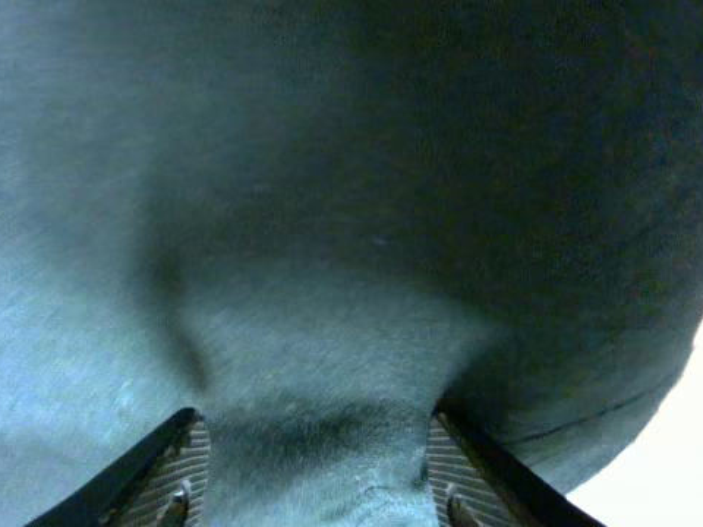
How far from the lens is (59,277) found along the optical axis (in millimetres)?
83

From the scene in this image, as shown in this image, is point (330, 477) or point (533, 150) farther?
point (330, 477)

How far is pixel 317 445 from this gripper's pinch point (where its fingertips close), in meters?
0.008

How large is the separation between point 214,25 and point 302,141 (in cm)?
1.9

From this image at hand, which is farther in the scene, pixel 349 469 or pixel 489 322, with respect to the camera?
pixel 349 469

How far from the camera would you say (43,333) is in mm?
91

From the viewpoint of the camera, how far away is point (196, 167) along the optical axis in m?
0.072

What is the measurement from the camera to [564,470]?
10.6cm

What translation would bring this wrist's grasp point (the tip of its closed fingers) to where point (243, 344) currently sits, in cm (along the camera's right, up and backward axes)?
(-1.3, 1.9, 0.6)

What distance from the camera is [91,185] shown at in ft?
0.242

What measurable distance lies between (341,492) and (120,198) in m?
0.081

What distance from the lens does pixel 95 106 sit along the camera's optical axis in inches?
2.63

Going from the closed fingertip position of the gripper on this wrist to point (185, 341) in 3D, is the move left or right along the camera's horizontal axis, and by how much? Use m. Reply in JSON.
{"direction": "left", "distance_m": 0.025}

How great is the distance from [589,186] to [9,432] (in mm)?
134

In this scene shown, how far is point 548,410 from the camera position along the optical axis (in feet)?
0.313

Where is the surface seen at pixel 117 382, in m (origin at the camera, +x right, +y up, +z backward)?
(-0.050, -0.025, -0.097)

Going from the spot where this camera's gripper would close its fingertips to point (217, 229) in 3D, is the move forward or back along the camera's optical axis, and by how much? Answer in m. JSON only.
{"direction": "back", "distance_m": 0.018}

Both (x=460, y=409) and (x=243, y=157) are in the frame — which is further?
(x=460, y=409)

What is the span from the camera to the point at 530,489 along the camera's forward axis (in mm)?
63

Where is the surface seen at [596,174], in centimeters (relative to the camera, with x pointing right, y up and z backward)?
(3.6, 1.3, -7.2)

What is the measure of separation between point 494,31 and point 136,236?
0.062 m

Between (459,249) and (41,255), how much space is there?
73 mm

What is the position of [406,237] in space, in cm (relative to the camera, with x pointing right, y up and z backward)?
(0.9, 0.4, -7.7)

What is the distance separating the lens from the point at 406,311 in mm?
84

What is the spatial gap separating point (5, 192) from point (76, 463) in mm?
73
